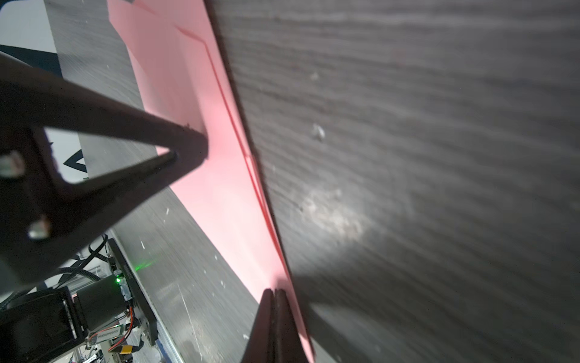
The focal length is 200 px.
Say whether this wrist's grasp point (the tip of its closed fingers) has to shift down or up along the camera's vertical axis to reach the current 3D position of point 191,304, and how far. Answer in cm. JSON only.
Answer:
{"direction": "down", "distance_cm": 5.2}

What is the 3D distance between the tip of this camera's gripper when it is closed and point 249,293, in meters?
0.03

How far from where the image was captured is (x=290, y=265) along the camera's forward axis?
0.09 meters

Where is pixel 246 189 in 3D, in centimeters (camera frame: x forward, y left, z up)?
(9.3, 1.4, -0.2)

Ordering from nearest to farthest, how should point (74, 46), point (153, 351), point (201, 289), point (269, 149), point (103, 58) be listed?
point (269, 149)
point (201, 289)
point (103, 58)
point (74, 46)
point (153, 351)

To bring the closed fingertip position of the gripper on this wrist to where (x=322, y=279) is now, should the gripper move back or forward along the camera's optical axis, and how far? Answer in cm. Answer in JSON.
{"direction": "back", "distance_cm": 1.8}

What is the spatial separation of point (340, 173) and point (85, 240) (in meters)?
0.10

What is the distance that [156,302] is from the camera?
0.927 ft

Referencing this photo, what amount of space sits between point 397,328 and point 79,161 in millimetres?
659

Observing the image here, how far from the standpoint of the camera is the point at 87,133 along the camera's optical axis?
6.9 cm

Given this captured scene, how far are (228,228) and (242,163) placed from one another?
3.9 centimetres

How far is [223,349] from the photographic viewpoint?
0.515 ft

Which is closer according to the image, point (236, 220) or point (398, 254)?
point (398, 254)

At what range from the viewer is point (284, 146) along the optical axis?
7.3 cm

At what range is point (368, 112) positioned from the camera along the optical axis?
0.05m

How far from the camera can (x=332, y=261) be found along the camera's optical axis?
0.07 metres

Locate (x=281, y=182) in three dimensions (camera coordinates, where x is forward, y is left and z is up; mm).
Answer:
(79, -1, 0)

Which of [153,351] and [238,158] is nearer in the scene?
[238,158]

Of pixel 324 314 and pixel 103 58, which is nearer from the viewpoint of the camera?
pixel 324 314

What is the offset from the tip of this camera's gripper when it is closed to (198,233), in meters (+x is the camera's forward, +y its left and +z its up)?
(0.044, 0.053, 0.019)

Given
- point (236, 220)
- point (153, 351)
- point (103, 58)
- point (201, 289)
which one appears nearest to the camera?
point (236, 220)

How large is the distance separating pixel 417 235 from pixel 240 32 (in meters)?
0.08

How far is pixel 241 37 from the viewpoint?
2.87 inches

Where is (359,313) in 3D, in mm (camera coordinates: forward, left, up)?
(69, -28, -42)

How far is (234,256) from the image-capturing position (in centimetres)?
11.3

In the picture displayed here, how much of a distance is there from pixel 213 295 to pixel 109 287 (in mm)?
306

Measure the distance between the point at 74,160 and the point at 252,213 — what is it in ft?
1.97
